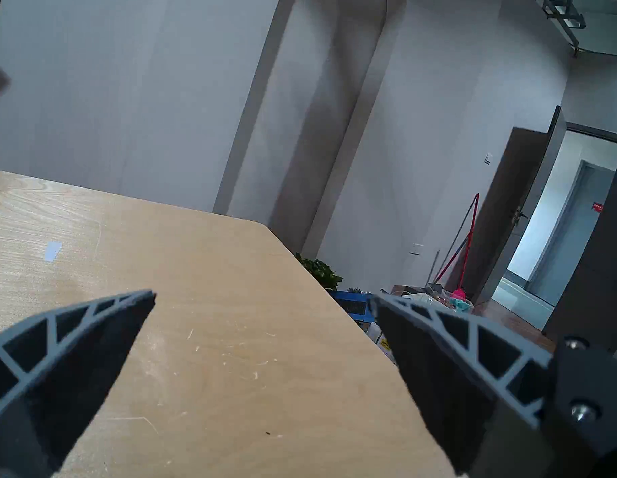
Depth comparison between the point at (360, 177) and the point at (547, 49): which is farther? Answer in a sentence.
Between the point at (360, 177) and the point at (547, 49), the greater distance from the camera belongs to the point at (547, 49).
Tell me the distance between the point at (77, 17) and the point at (547, 49). Reply in plain English.
Straight-line distance, the point at (77, 17) to the point at (547, 49): 13.4 ft.
Distance of the point at (150, 130) from the lens? Answer in a sentence.
The point at (150, 130) sits 4.7 ft from the camera.
